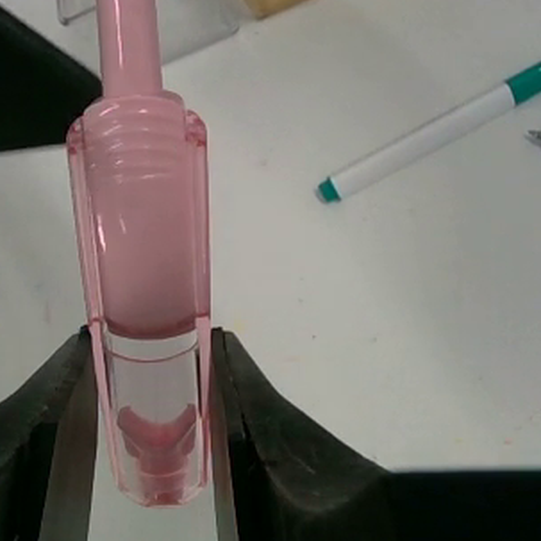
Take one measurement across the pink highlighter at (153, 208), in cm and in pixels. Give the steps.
Real size: about 2.7 cm
Opposite edges: (75, 210), (205, 207)
Size in pixels = sqrt((205 - 75)^2 + (210 - 207)^2) = 130 px
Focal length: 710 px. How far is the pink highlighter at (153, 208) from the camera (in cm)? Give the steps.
Distance from the camera = focal length * real size / size in pixels = 710 * 2.7 / 130 = 14.7 cm
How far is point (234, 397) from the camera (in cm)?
10.5
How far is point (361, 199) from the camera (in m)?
0.326
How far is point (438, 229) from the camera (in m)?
0.307
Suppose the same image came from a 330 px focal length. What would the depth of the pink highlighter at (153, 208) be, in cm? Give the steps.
Distance from the camera = focal length * real size / size in pixels = 330 * 2.7 / 130 = 6.9 cm
